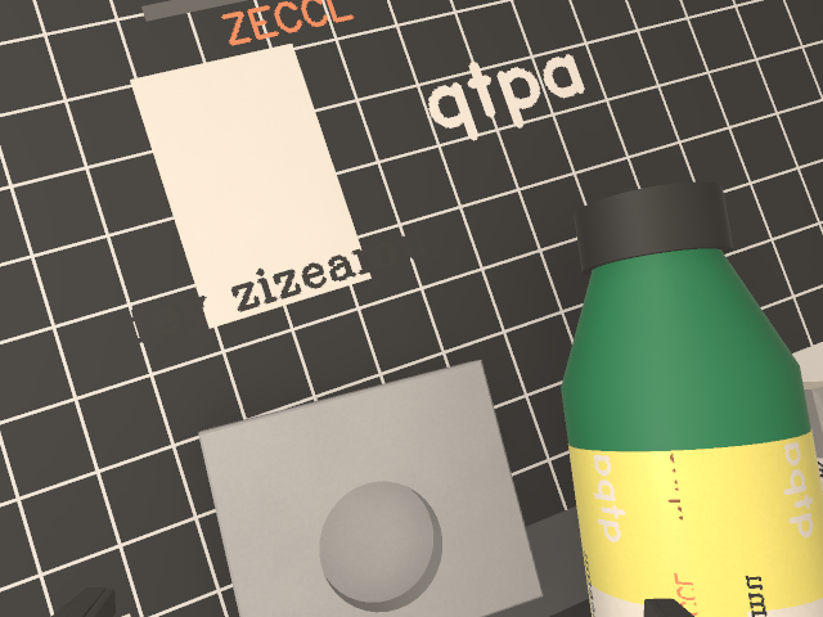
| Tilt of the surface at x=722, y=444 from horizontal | 18° |
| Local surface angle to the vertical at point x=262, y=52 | 90° |
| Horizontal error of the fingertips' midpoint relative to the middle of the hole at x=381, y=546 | 0.8 centimetres |
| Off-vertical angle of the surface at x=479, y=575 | 90° |
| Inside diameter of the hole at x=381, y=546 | 2.6 centimetres |
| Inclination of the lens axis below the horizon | 74° |
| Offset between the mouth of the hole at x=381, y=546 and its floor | 0.7 centimetres |
